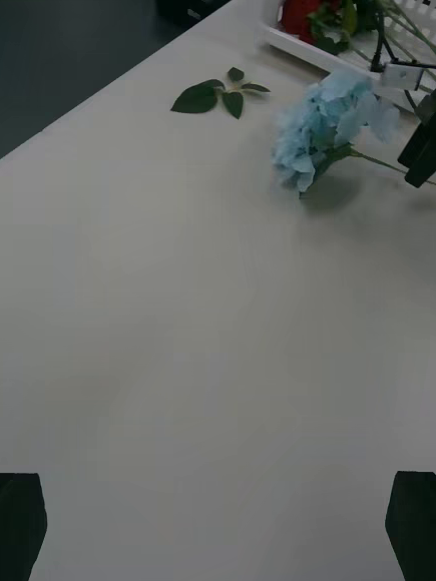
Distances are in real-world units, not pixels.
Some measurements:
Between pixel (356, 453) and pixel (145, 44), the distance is 2351 millimeters.
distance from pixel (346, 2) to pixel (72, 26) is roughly 1967 millimeters
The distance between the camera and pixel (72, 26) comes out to 2090 millimeters.
